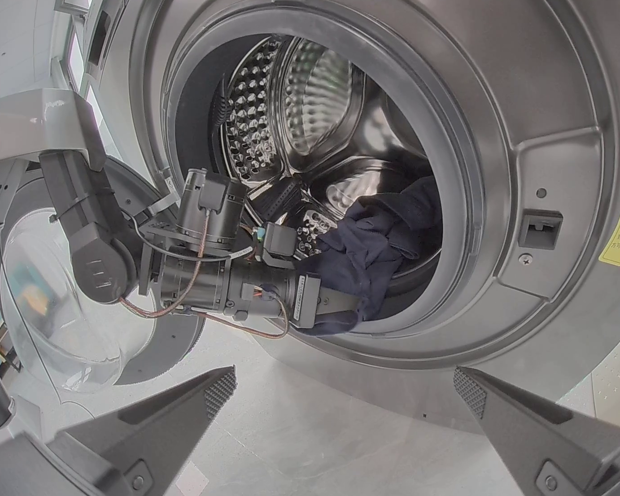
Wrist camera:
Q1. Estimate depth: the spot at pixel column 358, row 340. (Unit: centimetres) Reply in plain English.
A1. Measured from the camera, the spot at pixel column 358, row 340 is 27.7 centimetres away.

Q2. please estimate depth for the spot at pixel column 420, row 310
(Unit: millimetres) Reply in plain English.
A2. The spot at pixel column 420, row 310 appears at a camera distance of 178 millimetres.

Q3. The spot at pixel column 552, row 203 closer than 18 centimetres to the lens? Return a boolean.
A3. true

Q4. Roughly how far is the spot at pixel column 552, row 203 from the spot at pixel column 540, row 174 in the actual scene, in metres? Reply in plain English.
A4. The segment joining the spot at pixel column 552, row 203 and the spot at pixel column 540, row 174 has a length of 0.017 metres.

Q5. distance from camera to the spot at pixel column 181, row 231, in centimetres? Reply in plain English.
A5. The estimated depth of the spot at pixel column 181, row 231 from the camera is 17.9 centimetres.

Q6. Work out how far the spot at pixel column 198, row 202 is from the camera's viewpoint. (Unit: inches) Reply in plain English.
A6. The spot at pixel column 198, row 202 sits 6.9 inches from the camera.

